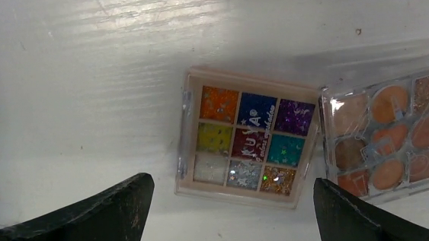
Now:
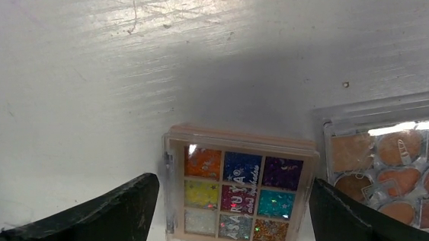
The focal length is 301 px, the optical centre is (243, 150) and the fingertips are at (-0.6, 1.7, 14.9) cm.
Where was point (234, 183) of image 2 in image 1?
[247, 126]
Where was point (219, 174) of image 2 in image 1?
[233, 117]
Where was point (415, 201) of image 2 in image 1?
[405, 157]
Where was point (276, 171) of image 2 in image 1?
[289, 115]
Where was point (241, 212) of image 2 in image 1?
[252, 156]
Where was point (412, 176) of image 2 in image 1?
[401, 132]
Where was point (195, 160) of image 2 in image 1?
[211, 102]
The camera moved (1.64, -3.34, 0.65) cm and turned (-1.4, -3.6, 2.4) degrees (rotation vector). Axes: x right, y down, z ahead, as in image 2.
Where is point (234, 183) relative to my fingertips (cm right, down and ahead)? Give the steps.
In image 1: (247, 126)
Lens distortion: small
Corrected for the turn = (247, 126) rotated by (1.4, 3.6, -2.4) degrees = (265, 118)
Disparity in y = 118 − 183 = -65 px
Pixels from centre = 118 − 150 = -32 px
Depth = (focal length × move down − pixels from centre × move ahead) ÷ disparity = (301 × (-3.34) − (-32) × 0.65) ÷ (-65) = (-1005.34 − (-20.8)) ÷ (-65) = -984.54 ÷ (-65) = 15.1 cm
Right of the camera = (x − centre x) × depth ÷ focal length = (234 − 243) × 15.1 ÷ 301 = -0.5 cm
Down from the camera = (y − centre y) × depth ÷ focal length = (183 − 150) × 15.1 ÷ 301 = 1.7 cm
From the fingertips = (right, down, depth) − fingertips = (-0.5, 1.7, 15.1) − (-0.6, 1.7, 14.9) = (0.1, 0.0, 0.2) cm
Between the fingers? yes
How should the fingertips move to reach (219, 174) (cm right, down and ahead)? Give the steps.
In image 1: (233, 117)
Lens distortion: small
Corrected for the turn = (233, 117) rotated by (1.4, 3.6, -2.4) degrees = (250, 110)
Disparity in y = 110 − 174 = -64 px
Pixels from centre = 110 − 150 = -40 px
Depth = (focal length × move down − pixels from centre × move ahead) ÷ disparity = (301 × (-3.34) − (-40) × 0.65) ÷ (-64) = (-1005.34 − (-26)) ÷ (-64) = -979.34 ÷ (-64) = 15.3 cm
Right of the camera = (x − centre x) × depth ÷ focal length = (219 − 243) × 15.3 ÷ 301 = -1.2 cm
Down from the camera = (y − centre y) × depth ÷ focal length = (174 − 150) × 15.3 ÷ 301 = 1.2 cm
From the fingertips = (right, down, depth) − fingertips = (-1.2, 1.2, 15.3) − (-0.6, 1.7, 14.9) = (-0.6, -0.5, 0.4) cm
Between the fingers? maybe
